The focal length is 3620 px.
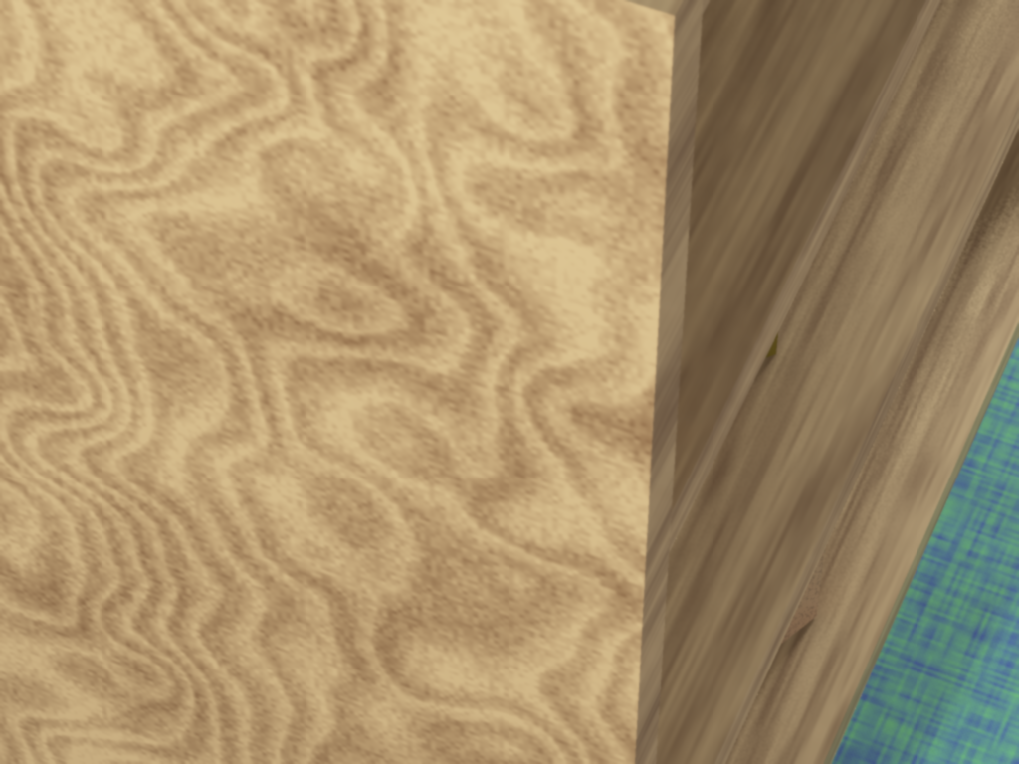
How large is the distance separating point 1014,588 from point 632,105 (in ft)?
1.867

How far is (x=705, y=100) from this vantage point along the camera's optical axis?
0.859m

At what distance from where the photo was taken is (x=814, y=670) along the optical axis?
116.3 cm

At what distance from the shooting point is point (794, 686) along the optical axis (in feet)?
3.803

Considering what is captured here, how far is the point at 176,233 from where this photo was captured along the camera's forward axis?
0.752 metres

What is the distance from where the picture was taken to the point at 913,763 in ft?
3.802

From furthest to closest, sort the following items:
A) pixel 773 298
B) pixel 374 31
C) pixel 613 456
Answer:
pixel 773 298
pixel 613 456
pixel 374 31

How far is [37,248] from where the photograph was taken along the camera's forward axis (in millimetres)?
777

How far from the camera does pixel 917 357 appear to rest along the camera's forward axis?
124.3 cm

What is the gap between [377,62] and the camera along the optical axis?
2.246 feet

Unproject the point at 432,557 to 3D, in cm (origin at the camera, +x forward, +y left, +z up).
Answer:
(80.4, 1.7, -3.9)

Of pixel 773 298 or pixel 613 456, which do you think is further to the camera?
pixel 773 298

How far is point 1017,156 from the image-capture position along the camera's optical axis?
1301 millimetres

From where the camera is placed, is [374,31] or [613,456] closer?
[374,31]

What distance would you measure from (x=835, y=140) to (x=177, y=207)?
0.181 m

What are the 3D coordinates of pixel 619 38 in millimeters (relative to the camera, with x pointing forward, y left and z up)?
(652, -20, 62)

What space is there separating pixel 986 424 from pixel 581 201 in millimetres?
576

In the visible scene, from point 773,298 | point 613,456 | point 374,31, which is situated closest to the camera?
point 374,31

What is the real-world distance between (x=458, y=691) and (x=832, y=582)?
362 mm

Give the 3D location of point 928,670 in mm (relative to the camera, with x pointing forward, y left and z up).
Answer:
(1181, -137, -94)

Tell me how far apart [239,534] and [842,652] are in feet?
1.251

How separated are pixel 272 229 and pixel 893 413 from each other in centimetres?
52.4
